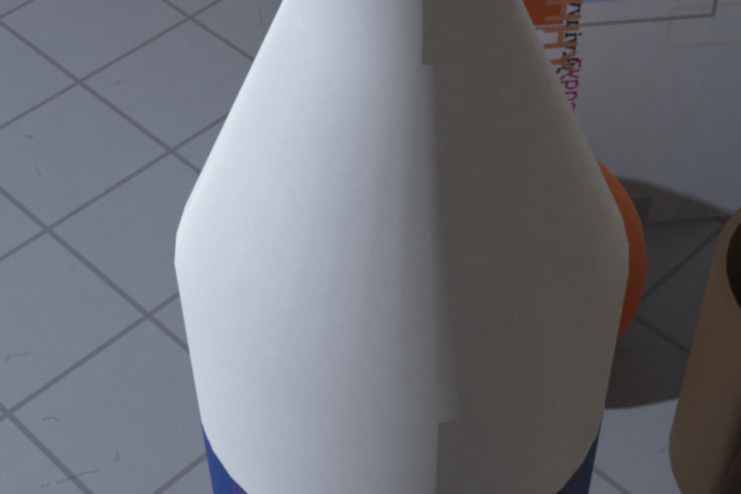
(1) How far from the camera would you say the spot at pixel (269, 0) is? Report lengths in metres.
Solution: 0.584
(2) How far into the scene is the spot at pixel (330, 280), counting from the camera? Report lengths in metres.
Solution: 0.202
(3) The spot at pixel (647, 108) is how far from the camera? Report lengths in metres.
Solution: 0.453
